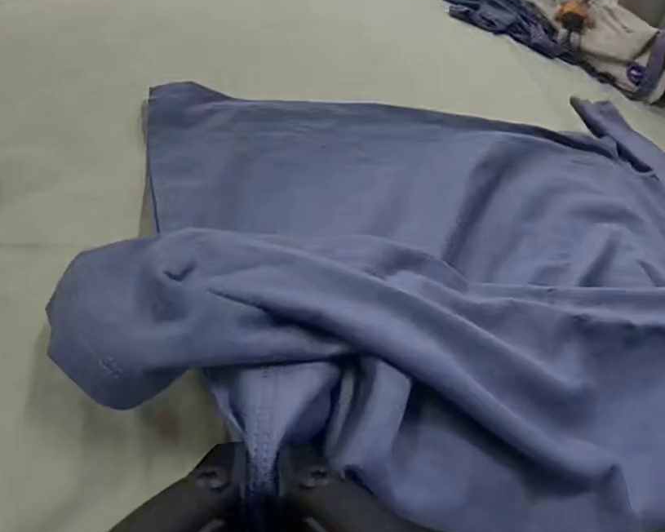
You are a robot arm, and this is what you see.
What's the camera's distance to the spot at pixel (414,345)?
roughly 15.4 cm

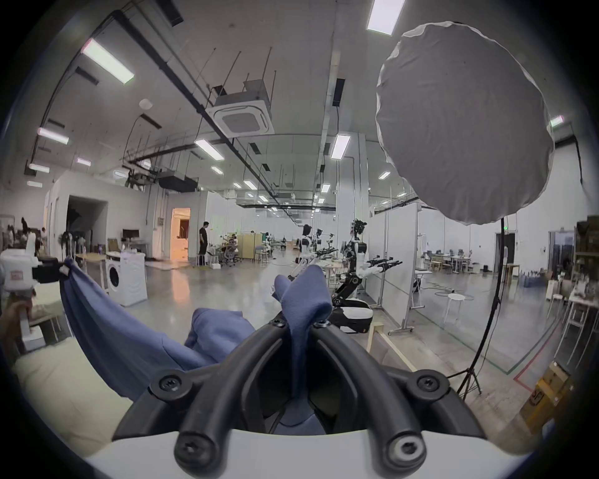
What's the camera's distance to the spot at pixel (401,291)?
roughly 224.6 cm

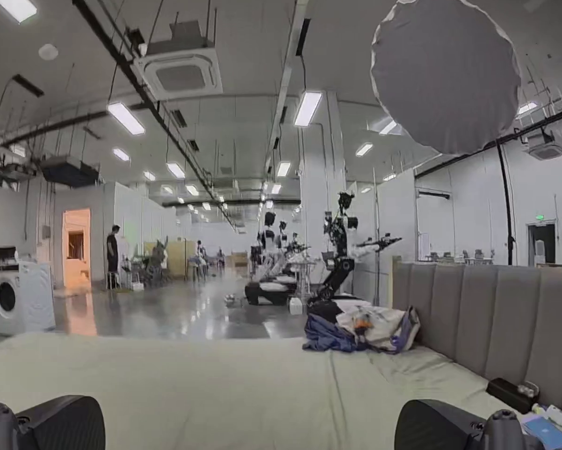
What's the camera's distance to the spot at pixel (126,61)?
roughly 289.2 cm

